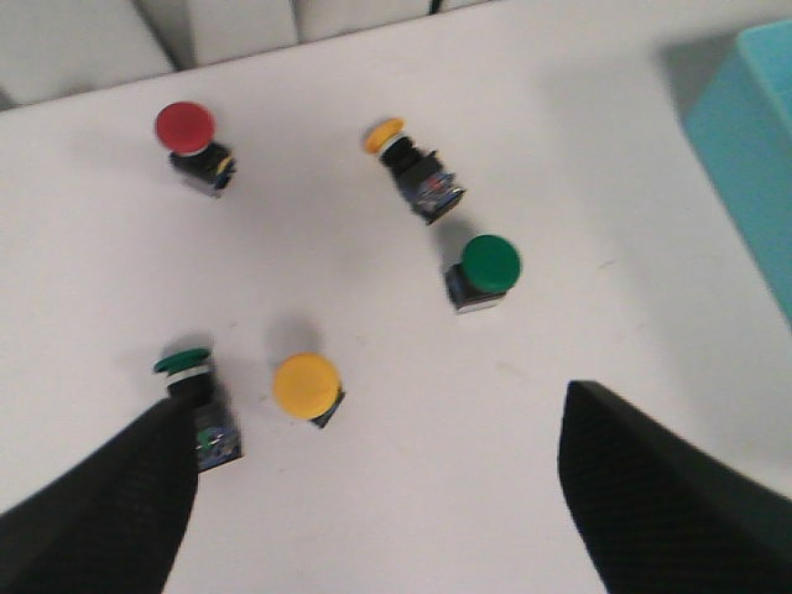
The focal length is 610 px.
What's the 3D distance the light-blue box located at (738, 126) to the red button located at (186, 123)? 38.5 centimetres
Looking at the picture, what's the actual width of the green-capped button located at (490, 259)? 3.7 centimetres
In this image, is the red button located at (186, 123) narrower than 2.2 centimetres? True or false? false
